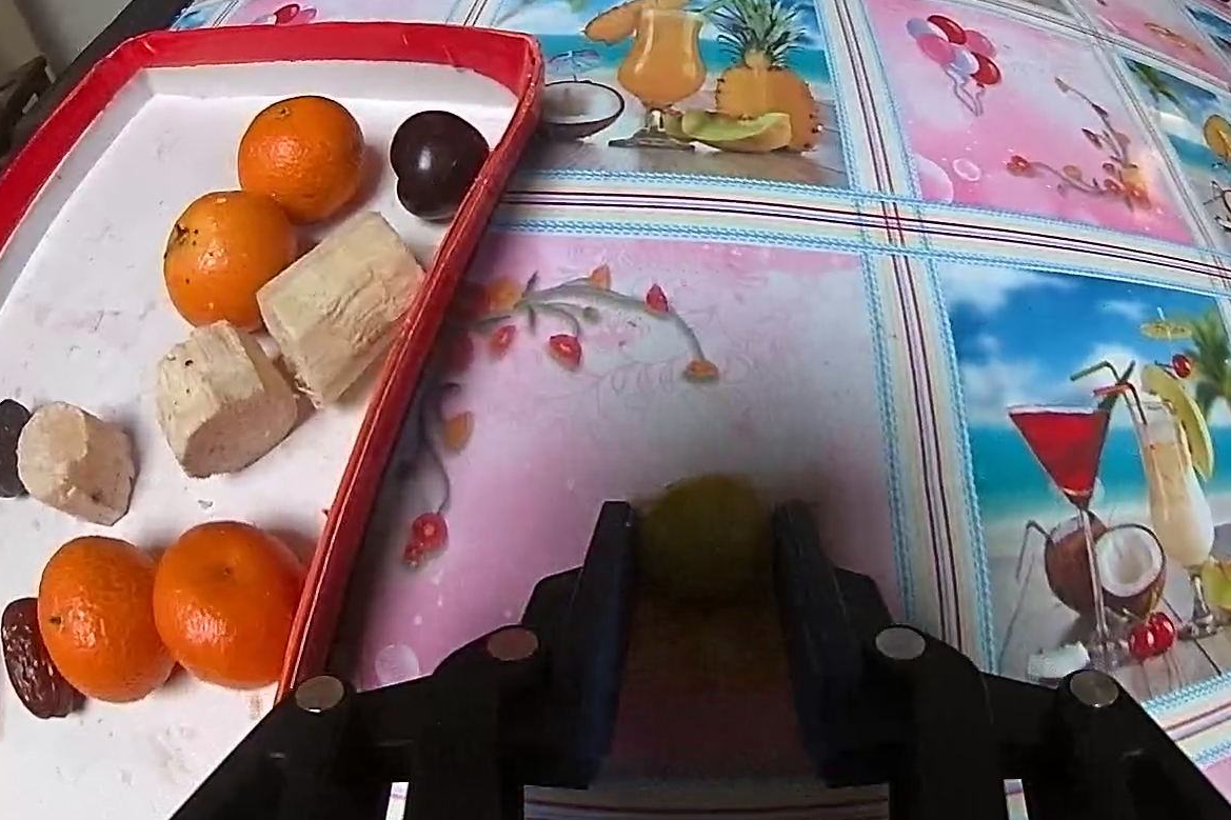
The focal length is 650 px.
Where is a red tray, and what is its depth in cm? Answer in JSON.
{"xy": [421, 338], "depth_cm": 12.2}
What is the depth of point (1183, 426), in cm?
15.7
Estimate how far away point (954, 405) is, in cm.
15.3
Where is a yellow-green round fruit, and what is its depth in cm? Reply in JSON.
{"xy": [706, 543], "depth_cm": 11.1}
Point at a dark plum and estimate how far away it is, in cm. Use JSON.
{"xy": [439, 164], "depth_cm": 14.7}
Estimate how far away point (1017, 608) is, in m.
0.128
